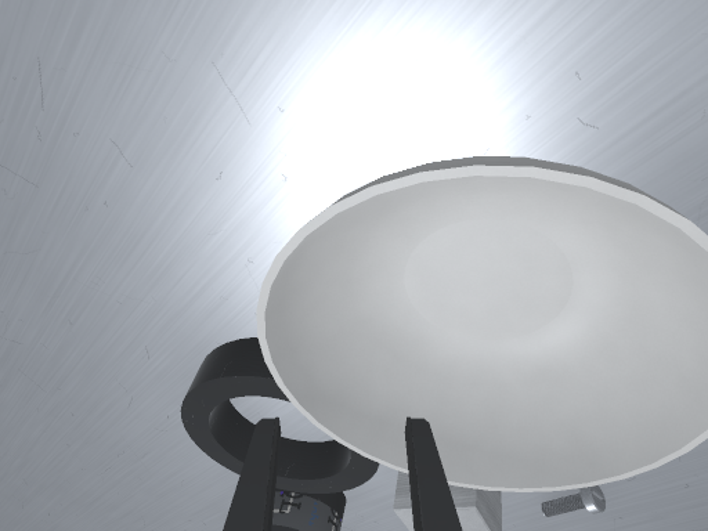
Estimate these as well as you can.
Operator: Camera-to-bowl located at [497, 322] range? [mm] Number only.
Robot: 232
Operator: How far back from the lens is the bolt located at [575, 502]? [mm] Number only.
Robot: 301
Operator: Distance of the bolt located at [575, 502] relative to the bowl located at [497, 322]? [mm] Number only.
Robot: 138
